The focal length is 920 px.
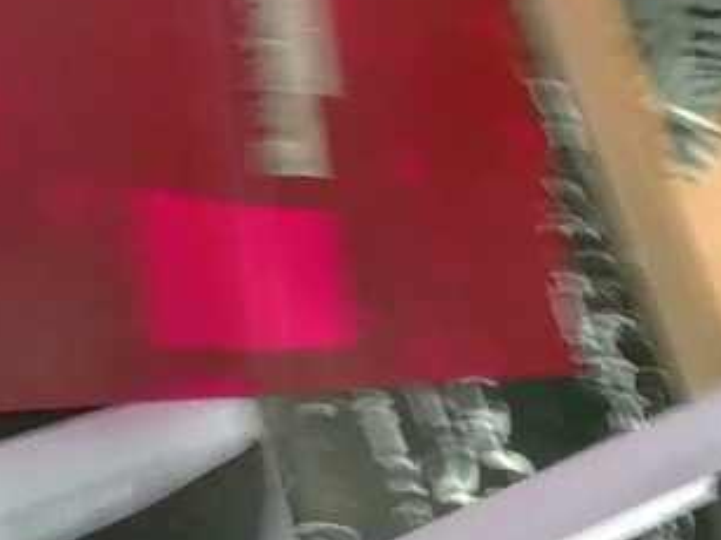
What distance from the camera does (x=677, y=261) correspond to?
64.5 cm

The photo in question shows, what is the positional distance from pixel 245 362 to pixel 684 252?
35.8 cm

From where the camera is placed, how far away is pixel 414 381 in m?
0.496

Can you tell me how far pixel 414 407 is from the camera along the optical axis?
1.614ft

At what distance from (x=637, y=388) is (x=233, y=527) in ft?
1.800

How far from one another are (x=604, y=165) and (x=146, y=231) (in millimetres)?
370

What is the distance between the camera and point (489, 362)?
1.765 feet

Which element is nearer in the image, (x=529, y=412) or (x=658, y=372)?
(x=529, y=412)

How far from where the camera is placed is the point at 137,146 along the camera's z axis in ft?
1.403

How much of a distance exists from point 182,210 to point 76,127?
0.178ft

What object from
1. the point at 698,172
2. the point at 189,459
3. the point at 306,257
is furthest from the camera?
the point at 698,172

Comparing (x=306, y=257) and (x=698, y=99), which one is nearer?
(x=306, y=257)

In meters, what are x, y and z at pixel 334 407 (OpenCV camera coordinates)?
(-0.012, 0.069, 0.460)

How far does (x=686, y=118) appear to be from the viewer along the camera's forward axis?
674 mm

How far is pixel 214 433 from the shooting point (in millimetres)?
416

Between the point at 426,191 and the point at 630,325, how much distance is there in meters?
0.203

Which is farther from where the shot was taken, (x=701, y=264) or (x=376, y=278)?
(x=701, y=264)

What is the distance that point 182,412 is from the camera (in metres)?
0.409

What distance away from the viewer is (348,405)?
1.527 feet

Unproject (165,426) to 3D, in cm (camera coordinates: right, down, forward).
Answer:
(-8.1, 6.7, 40.2)

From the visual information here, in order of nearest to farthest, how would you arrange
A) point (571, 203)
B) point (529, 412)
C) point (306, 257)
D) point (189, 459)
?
point (189, 459), point (306, 257), point (529, 412), point (571, 203)

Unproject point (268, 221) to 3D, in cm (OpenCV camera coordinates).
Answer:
(-4.3, -2.3, 46.2)

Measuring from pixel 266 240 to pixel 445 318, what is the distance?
11.9cm
